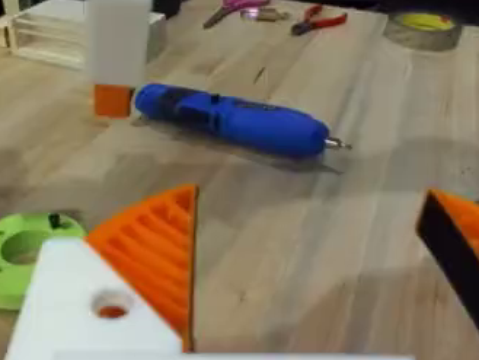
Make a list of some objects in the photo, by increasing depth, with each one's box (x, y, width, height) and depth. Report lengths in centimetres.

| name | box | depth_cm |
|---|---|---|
| blue electric screwdriver | [135, 85, 216, 72] | 50.5 |
| tape roll | [384, 12, 79, 39] | 77.6 |
| red pliers | [291, 4, 57, 32] | 84.3 |

